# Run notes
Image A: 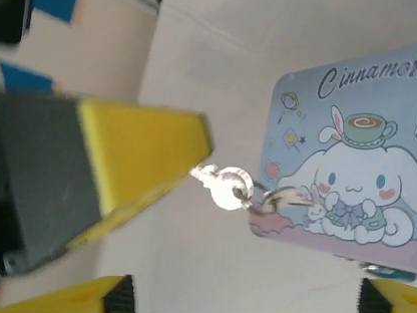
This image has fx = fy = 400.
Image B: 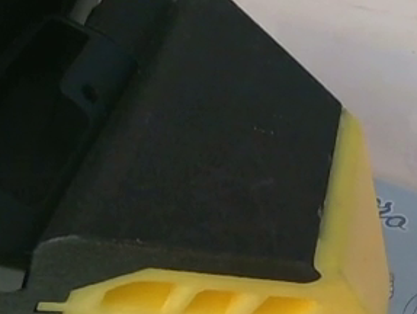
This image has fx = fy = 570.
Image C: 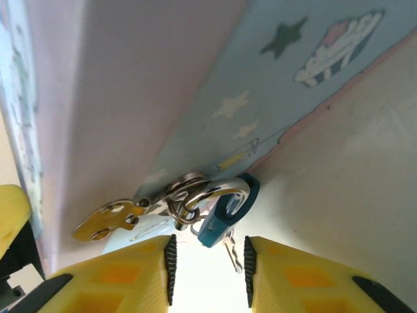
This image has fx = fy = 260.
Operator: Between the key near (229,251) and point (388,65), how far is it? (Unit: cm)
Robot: 10.2 cm
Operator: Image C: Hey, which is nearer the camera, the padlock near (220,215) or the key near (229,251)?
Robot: the padlock
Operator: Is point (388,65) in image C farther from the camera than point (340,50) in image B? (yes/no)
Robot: no
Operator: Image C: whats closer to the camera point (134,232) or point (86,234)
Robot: point (86,234)
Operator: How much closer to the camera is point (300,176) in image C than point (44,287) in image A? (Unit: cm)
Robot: 62.6 cm
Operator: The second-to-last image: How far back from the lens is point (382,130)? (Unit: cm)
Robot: 37.9 cm
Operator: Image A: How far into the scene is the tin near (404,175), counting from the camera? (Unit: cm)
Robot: 20.8 cm
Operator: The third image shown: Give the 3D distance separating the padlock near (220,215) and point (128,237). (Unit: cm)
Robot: 4.1 cm
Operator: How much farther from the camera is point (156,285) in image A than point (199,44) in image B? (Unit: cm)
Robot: 43.2 cm
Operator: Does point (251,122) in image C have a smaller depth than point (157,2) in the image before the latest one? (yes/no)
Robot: yes
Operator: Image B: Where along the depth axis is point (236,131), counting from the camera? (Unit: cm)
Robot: 8.7 cm
